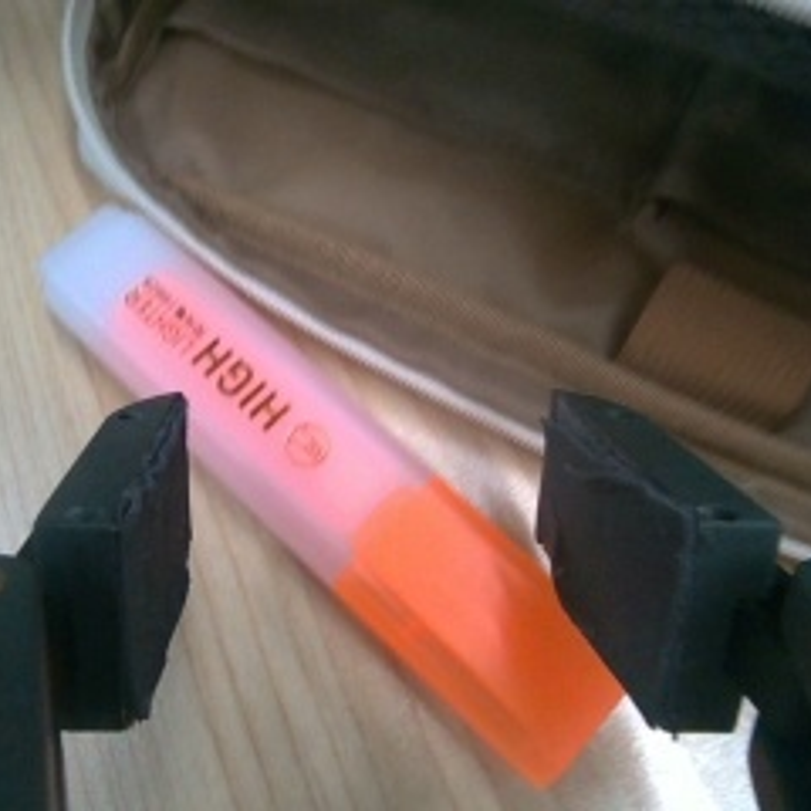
### Along whichever side is longest, how long is the orange pen? (Unit: cm)
About 11.8 cm.

### Can you tell how far the orange pen is from the camera? (Unit: cm)
I'd estimate 10.6 cm.

### Not the length, the width: how wide is the orange pen? (Unit: cm)
Around 2.3 cm across.

